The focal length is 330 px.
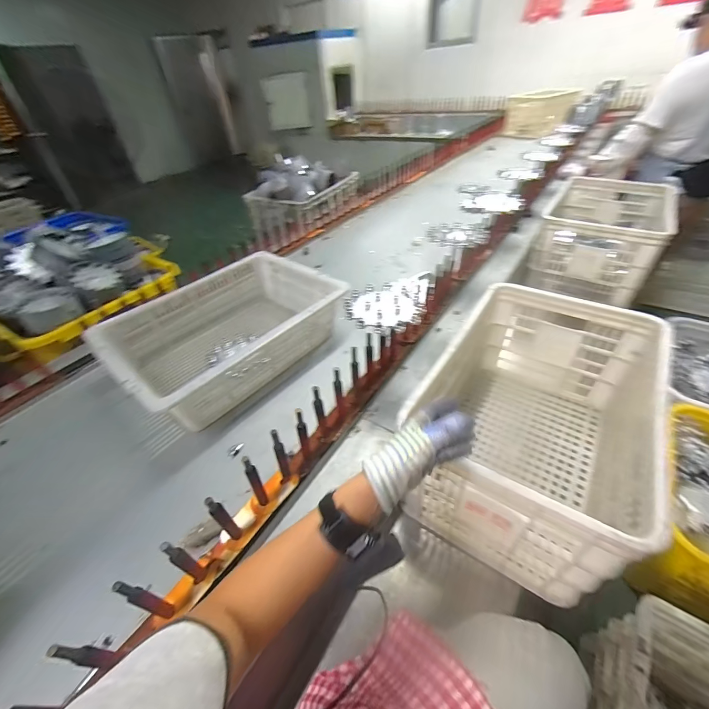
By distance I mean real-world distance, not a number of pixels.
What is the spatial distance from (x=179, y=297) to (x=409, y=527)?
2.659ft

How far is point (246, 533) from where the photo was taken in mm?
487

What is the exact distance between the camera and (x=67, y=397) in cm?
78.8

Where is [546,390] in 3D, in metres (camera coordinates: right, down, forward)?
(0.509, 0.095, 0.876)

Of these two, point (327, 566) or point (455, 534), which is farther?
point (455, 534)

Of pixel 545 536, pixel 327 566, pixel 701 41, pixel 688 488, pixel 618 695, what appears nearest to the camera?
pixel 327 566

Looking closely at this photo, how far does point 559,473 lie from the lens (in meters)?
0.723

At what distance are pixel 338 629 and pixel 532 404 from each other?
0.675m

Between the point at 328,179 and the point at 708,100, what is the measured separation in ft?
5.293

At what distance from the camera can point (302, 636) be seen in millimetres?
544

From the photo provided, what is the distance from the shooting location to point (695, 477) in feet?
3.320

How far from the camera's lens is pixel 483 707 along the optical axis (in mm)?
401

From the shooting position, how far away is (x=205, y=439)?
63.3cm

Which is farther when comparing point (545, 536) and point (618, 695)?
point (618, 695)

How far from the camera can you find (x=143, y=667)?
0.725 ft

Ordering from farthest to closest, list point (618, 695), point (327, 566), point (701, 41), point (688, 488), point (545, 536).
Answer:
point (701, 41)
point (688, 488)
point (618, 695)
point (545, 536)
point (327, 566)

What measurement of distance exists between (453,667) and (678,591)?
3.121 ft

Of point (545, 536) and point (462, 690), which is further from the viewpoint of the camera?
point (545, 536)

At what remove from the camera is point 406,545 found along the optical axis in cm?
65.6

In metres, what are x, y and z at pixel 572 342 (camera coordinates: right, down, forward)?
(0.521, -0.030, 0.791)

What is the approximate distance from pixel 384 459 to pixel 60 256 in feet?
5.159

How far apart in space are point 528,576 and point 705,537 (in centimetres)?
72.7

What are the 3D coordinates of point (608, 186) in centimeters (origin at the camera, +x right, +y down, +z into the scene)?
(100.5, -66.4, 130.9)
